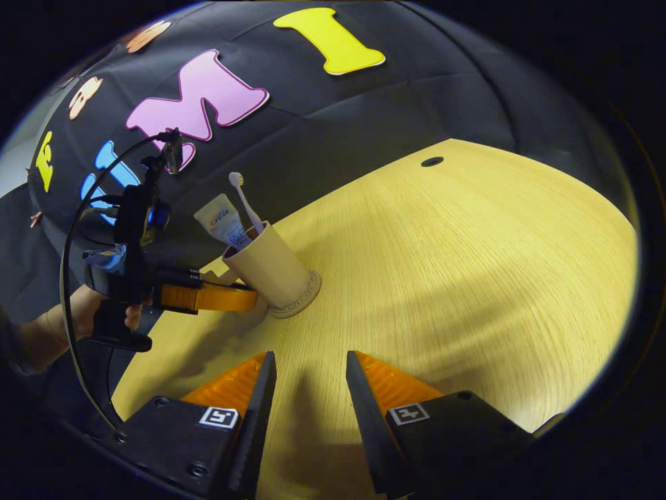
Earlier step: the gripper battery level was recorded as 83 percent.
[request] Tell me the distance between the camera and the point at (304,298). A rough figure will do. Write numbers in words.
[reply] Twenty-five centimetres.
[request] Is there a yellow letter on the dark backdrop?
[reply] Yes, there is a yellow letter on the dark backdrop.
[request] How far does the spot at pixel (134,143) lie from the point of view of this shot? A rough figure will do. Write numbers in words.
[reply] Thirty-seven centimetres.
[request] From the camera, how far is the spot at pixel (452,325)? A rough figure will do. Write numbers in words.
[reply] Fourteen centimetres.
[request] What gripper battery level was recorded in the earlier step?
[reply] The recorded gripper battery level was 83 percent.
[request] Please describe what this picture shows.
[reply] A wide-angle view shows gripper jaws above a light wooden surface, with a second hand-held gripper beside a cup of toiletries and colorful letters on a dark backdrop.
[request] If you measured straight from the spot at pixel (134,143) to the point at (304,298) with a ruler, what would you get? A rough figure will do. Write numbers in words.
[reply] Sixty-eight centimetres.
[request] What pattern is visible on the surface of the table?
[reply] Wood grain
